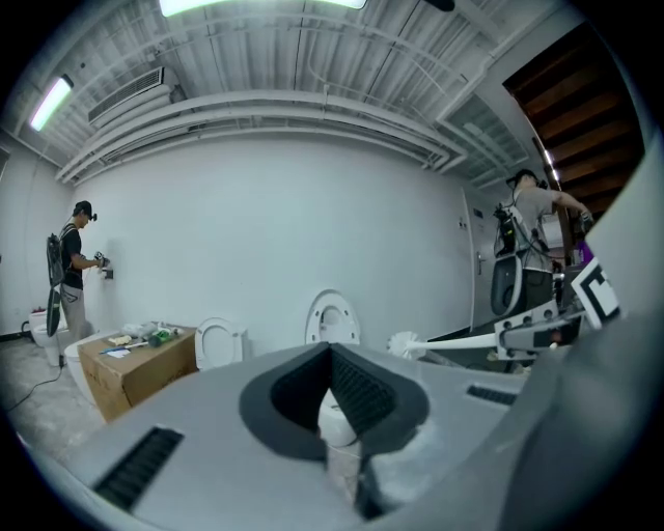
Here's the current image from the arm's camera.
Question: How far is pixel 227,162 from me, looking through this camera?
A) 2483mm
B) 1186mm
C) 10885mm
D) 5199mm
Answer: B

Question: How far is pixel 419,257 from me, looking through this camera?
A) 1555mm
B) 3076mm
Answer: A

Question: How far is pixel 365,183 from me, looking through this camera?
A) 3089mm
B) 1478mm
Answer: B

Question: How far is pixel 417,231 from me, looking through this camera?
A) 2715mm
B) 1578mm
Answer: B

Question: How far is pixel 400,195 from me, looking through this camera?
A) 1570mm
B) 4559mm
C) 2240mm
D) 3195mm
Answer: A

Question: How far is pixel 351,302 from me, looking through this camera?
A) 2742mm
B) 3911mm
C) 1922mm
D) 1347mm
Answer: D

